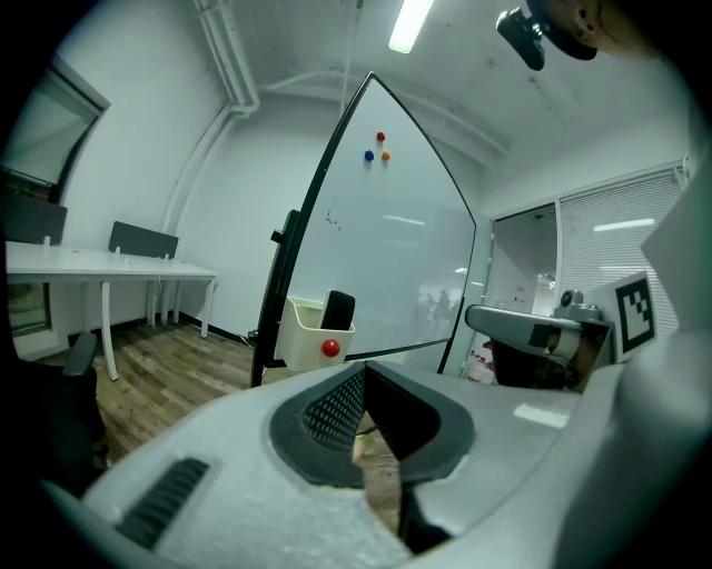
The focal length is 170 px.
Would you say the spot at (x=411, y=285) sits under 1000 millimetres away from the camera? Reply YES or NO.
YES.
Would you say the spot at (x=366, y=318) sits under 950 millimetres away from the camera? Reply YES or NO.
YES.
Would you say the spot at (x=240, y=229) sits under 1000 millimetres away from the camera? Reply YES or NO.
NO.
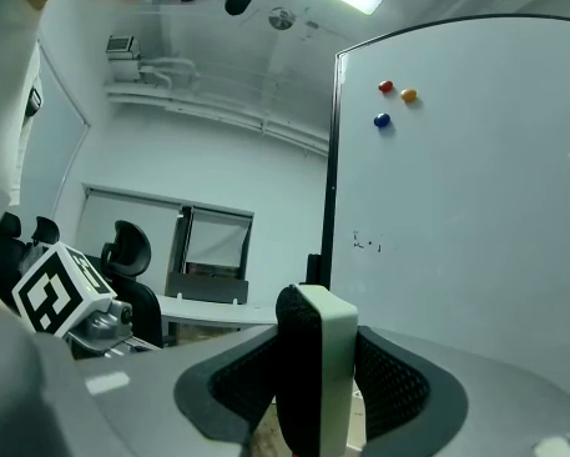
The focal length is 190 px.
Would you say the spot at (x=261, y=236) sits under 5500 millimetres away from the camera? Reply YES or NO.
YES.
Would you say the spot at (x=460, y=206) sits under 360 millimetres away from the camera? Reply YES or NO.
YES.
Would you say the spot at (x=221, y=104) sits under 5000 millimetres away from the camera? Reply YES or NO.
YES.
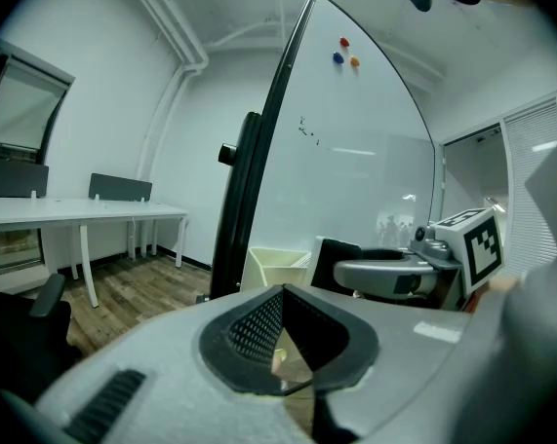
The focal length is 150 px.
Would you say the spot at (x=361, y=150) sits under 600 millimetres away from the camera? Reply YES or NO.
YES.
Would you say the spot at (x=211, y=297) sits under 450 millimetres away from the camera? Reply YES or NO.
YES.
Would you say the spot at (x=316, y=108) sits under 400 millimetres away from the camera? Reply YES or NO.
YES.
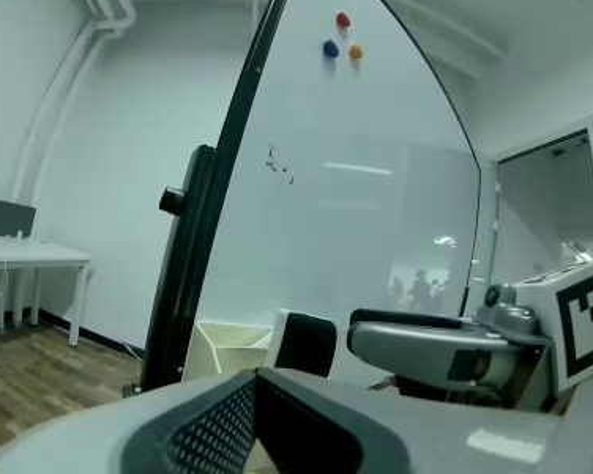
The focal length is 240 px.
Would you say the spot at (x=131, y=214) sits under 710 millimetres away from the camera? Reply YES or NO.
NO.
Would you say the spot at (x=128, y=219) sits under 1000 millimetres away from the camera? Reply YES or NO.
NO.
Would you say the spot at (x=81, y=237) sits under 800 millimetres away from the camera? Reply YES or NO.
NO.
